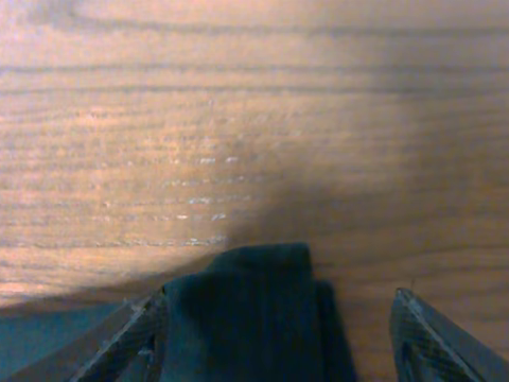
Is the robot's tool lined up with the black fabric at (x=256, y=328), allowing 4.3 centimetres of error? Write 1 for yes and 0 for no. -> 1
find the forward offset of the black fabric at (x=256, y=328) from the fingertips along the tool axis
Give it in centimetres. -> 1.3
